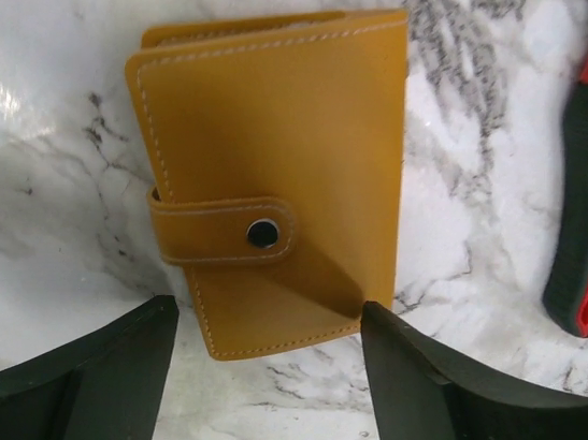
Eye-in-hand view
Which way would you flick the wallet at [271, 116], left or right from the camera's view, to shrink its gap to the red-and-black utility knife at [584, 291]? Right.
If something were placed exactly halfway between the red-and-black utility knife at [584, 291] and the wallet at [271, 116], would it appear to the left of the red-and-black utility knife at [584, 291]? Yes.
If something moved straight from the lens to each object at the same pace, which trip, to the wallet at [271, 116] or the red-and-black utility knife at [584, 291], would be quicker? The wallet.
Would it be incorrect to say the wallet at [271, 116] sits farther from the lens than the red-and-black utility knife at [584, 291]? Yes.
